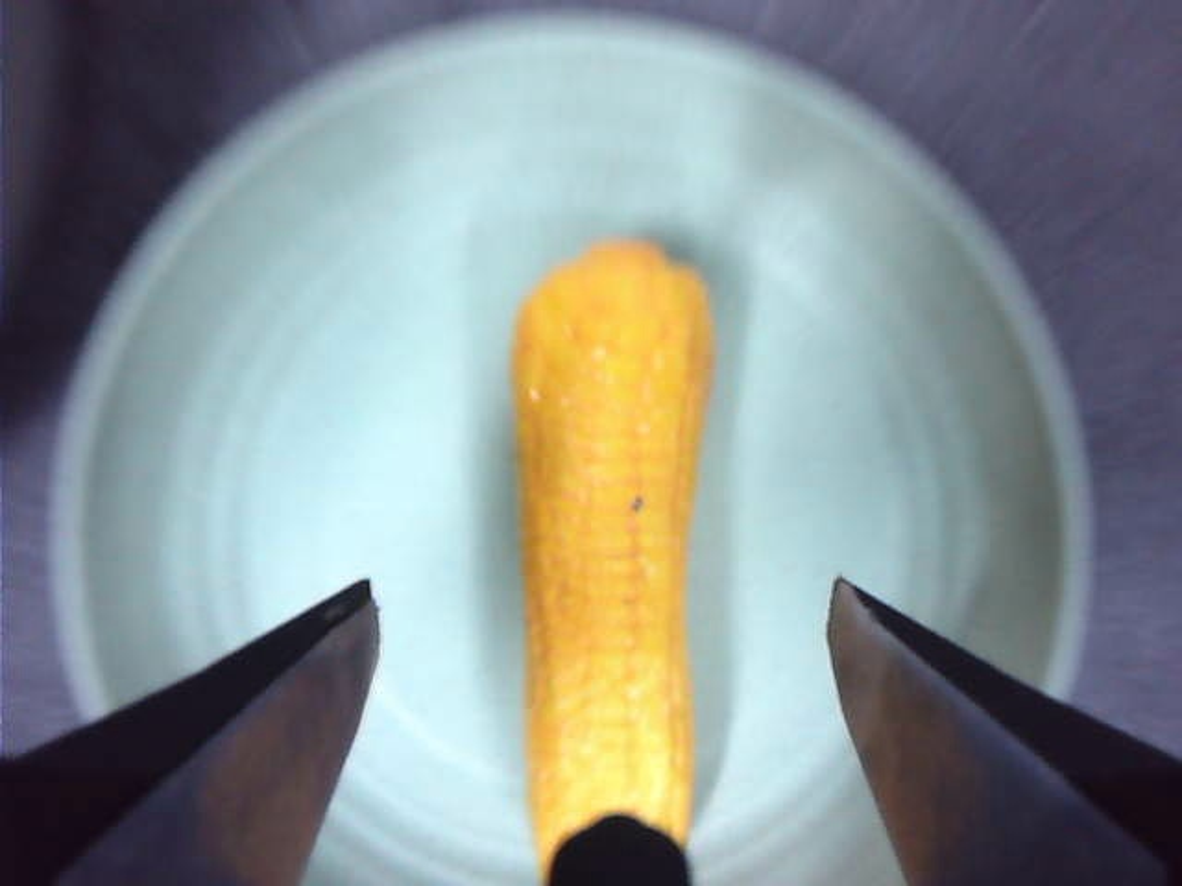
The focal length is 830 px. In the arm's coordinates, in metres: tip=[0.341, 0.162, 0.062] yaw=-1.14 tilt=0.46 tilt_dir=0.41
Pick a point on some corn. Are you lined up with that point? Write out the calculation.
Corn: pixel (603, 621)
Going straight down, the gripper lands at: (602, 589)
Gap right in the image ≈ -0.001 m
Gap up in the image ≈ -0.006 m
Image right, in the arm's axes = (cos(yaw), sin(yaw)) = (cos(-1.14), sin(-1.14)) = (0.418, -0.909)
Image up, in the arm's axes = (-sin(yaw), cos(yaw)) = (0.909, 0.418)
Move = gap right × image right + gap up × image up = -0.001 × (0.418, -0.909) + (-0.006) × (0.909, 0.418) = (-0.006, -0.002) m
New position = tip + move = (0.341, 0.162) + (-0.006, -0.002) = (0.335, 0.160) m
Length of the move = √((-0.006)² + (-0.002)²) = 0.006 m
Lined up (within 0.02 m)? 0.006 < 0.02, so yes
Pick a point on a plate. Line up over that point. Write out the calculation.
Plate: pixel (242, 423)
Going straight down, the gripper lands at: (602, 589)
Gap right in the image ≈ -0.082 m
Gap up in the image ≈ 0.033 m
Image right, in the arm's axes = (cos(yaw), sin(yaw)) = (cos(-1.14), sin(-1.14)) = (0.418, -0.909)
Image up, in the arm's axes = (-sin(yaw), cos(yaw)) = (0.909, 0.418)
Move = gap right × image right + gap up × image up = -0.082 × (0.418, -0.909) + 0.033 × (0.909, 0.418) = (-0.004, 0.088) m
New position = tip + move = (0.341, 0.162) + (-0.004, 0.088) = (0.337, 0.250) m
Length of the move = √((-0.004)² + 0.088²) = 0.088 m
Lined up before moving (within 0.02 m)? 0.088 ≥ 0.02, so no
